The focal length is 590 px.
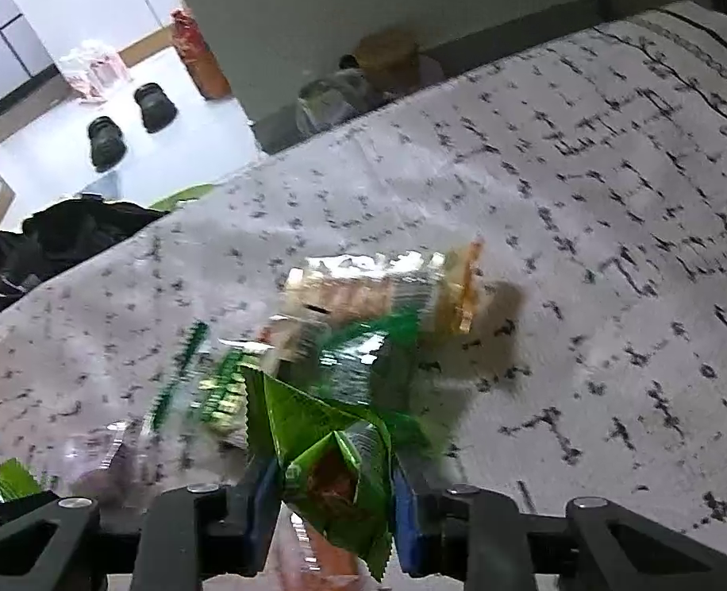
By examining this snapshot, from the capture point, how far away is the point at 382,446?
0.129 meters

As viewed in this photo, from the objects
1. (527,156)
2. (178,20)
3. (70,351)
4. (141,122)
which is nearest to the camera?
(527,156)

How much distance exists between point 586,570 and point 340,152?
33.9 centimetres

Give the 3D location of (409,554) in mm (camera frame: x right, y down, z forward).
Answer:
(8, 43, 92)

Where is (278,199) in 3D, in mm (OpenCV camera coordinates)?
(-53, -61, 372)

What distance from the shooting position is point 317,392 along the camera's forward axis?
0.749 ft

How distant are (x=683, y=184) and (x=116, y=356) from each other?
331 mm

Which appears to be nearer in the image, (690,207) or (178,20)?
(690,207)

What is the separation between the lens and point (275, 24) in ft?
3.872

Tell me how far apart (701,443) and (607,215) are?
116mm

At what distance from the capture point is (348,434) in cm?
12.9

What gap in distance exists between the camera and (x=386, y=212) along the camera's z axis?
32.6cm

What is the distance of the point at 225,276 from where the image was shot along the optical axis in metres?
0.342

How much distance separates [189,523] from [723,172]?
282mm

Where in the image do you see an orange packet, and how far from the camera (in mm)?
[321, 583], 187 mm

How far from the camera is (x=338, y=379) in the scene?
0.226 metres

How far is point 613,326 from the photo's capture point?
0.728 feet

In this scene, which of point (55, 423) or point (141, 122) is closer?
point (55, 423)

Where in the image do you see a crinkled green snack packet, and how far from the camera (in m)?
(321, 439), 0.132 m
